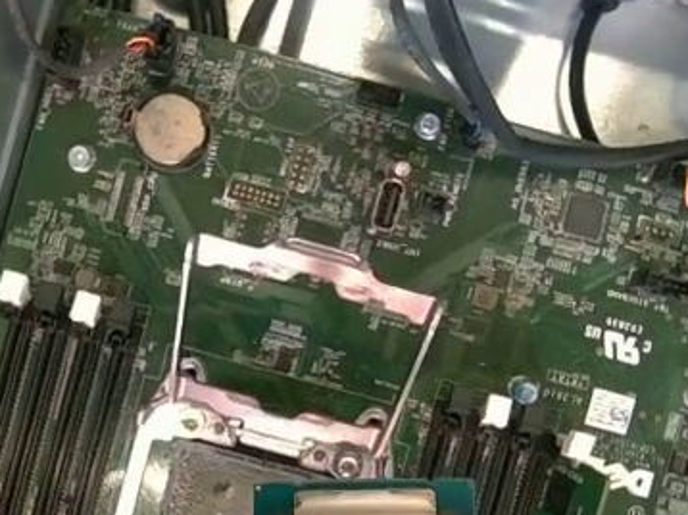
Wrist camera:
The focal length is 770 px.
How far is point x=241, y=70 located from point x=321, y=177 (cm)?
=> 3.9
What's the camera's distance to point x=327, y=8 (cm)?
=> 24.0
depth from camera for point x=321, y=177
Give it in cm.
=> 22.4
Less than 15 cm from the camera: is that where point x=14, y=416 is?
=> no
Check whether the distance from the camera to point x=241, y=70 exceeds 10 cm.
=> yes
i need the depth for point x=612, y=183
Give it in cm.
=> 22.7
